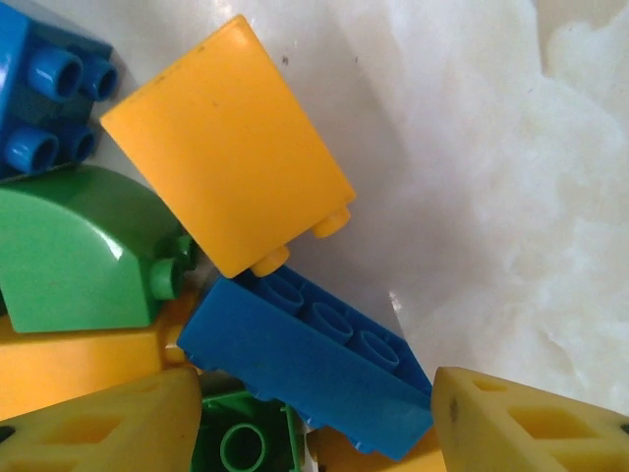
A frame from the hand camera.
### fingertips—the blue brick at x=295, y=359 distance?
That's about 11 millimeters.

